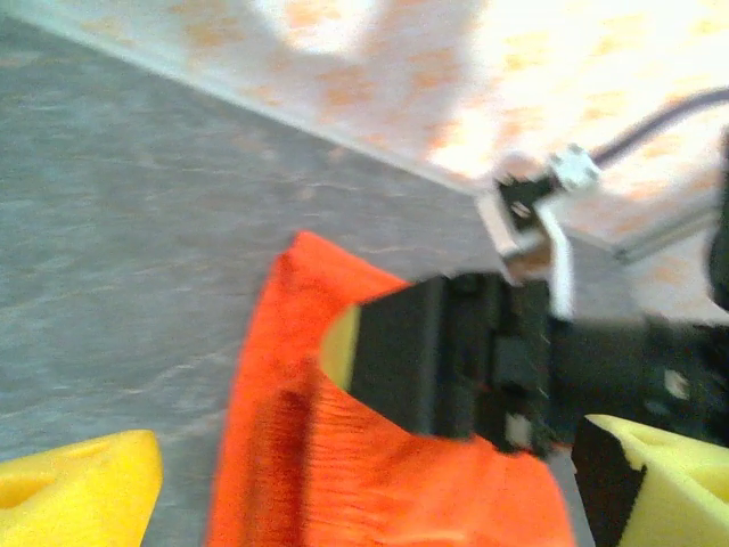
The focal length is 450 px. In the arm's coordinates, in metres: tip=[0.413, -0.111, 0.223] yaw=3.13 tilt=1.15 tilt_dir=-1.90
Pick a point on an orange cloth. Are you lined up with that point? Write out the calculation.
Orange cloth: pixel (317, 472)
Going straight down, the gripper lands at: (144, 522)
Offset right in the picture ≈ 0.063 m
Offset up in the picture ≈ 0.021 m
Picture right, in the arm's axes = (cos(yaw), sin(yaw)) = (cos(3.13), sin(3.13)) = (-1.000, 0.012)
Picture up, in the arm's axes = (-sin(yaw), cos(yaw)) = (-0.012, -1.000)
Move = offset right × picture right + offset up × picture up = 0.063 × (-1.000, 0.012) + 0.021 × (-0.012, -1.000) = (-0.063, -0.020) m
New position = tip + move = (0.413, -0.111) + (-0.063, -0.020) = (0.350, -0.131) m
Distance to move = √((-0.063)² + (-0.020)²) = 0.066 m
Lined up (within 0.02 m)? 0.066 ≥ 0.02, so no
